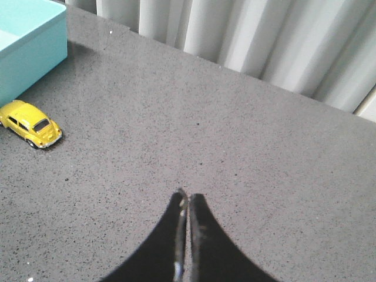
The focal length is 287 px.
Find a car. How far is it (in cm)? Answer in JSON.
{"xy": [30, 123], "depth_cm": 42.5}
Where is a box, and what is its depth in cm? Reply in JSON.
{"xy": [29, 43], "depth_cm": 46.9}
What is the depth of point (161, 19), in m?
0.672
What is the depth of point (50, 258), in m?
0.340
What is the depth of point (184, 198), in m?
0.105
